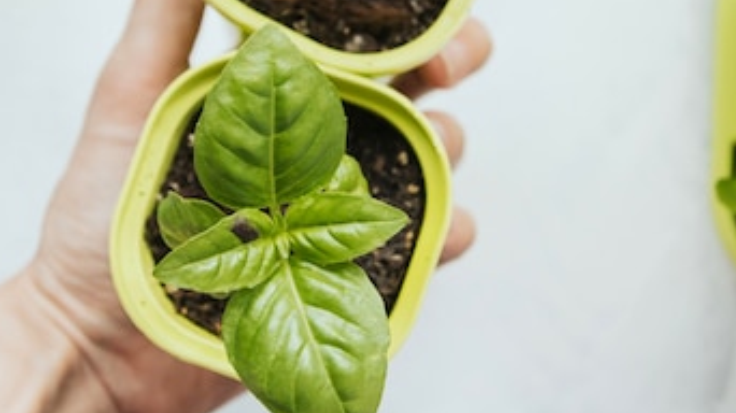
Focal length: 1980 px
Compute the depth of the green plastic pot at (153, 175) in camera coordinates. Tell me briefly.

The green plastic pot at (153, 175) lies at roughly 46.8 centimetres from the camera.

Looking at the picture, what's the actual width of the green plastic pot at (153, 175)? Tell me briefly.

Edge to edge, the green plastic pot at (153, 175) spans 7.5 centimetres.

